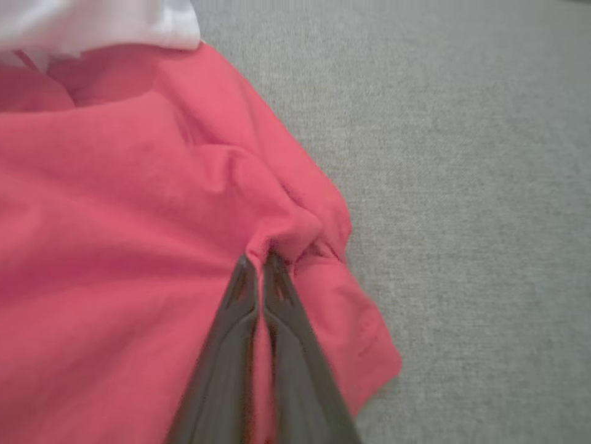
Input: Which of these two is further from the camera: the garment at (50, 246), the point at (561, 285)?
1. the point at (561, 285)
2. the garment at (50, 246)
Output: 1. the point at (561, 285)
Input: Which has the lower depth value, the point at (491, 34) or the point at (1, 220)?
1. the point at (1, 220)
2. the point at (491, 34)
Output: 1. the point at (1, 220)
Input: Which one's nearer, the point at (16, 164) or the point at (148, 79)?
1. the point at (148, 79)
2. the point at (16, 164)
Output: 2. the point at (16, 164)
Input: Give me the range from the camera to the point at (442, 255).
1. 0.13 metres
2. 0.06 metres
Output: 1. 0.13 metres
